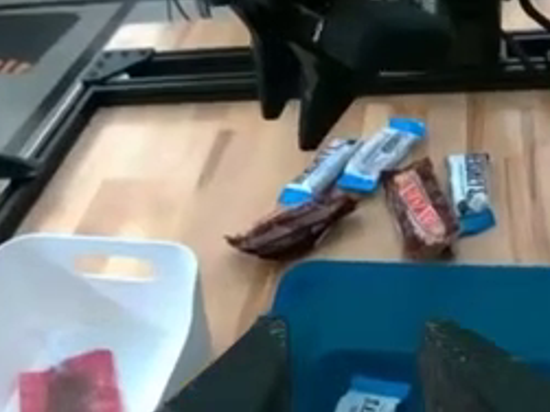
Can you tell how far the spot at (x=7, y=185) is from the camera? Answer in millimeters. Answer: 610 millimeters
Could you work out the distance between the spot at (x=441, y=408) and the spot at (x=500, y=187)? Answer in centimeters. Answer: 46.1 centimeters
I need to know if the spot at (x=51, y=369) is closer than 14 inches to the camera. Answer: no
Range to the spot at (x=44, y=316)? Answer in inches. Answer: 18.1 inches
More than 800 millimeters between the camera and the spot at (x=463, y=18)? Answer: no
